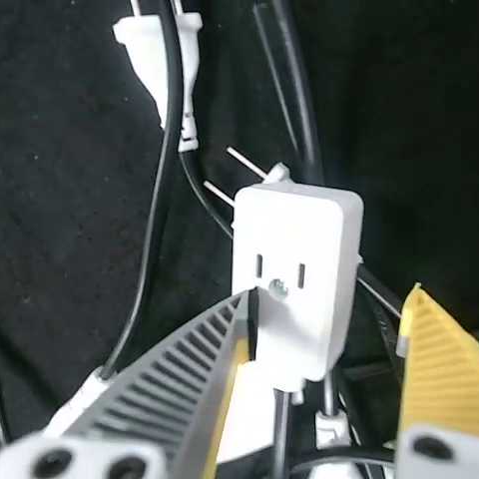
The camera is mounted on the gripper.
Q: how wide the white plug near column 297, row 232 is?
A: About 3.1 centimeters.
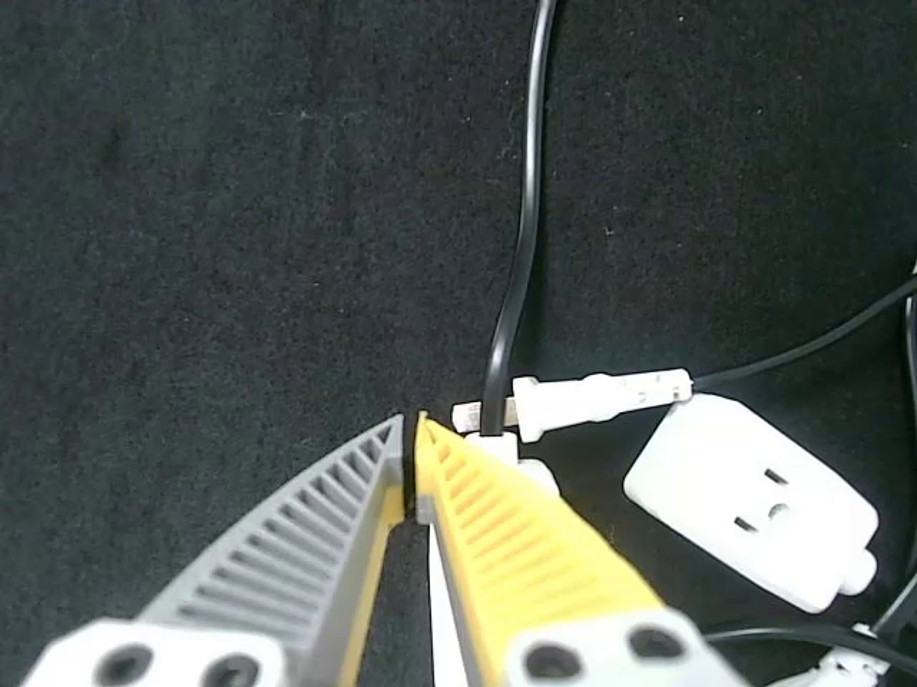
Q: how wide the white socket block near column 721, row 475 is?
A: About 2.9 centimeters.
